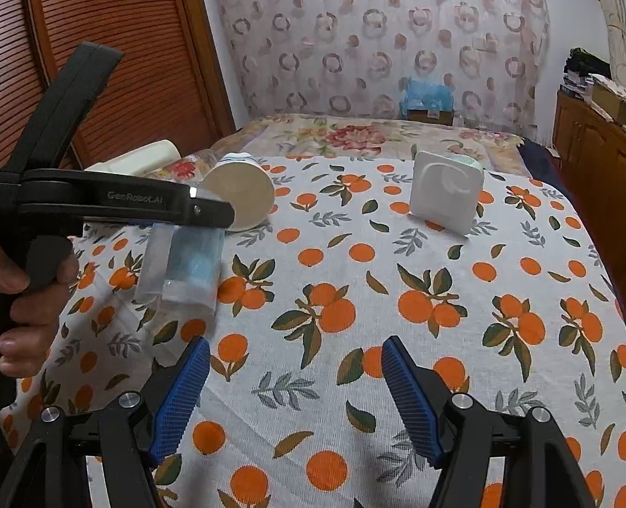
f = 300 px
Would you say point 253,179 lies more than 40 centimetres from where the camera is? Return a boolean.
false
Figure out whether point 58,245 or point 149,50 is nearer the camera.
point 58,245
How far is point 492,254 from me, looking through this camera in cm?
21.5
